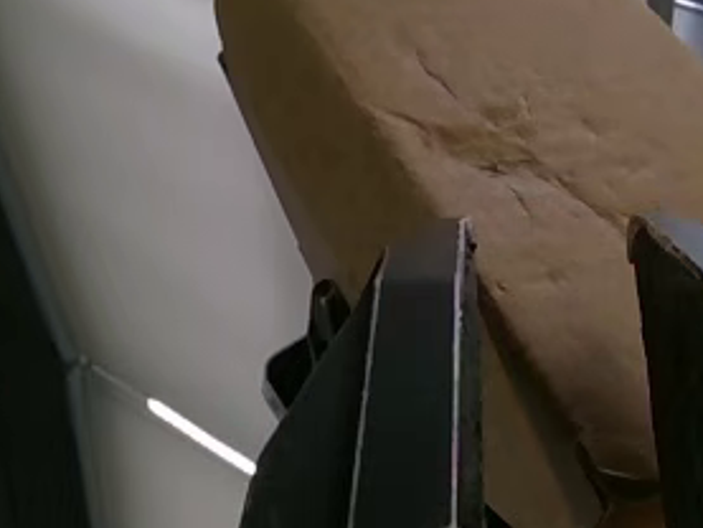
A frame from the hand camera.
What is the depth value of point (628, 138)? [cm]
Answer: 13.3
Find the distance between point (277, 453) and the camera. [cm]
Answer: 7.2
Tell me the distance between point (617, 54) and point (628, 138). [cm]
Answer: 2.3
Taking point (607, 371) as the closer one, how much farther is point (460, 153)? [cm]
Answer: 2.3
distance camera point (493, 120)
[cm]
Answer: 13.0
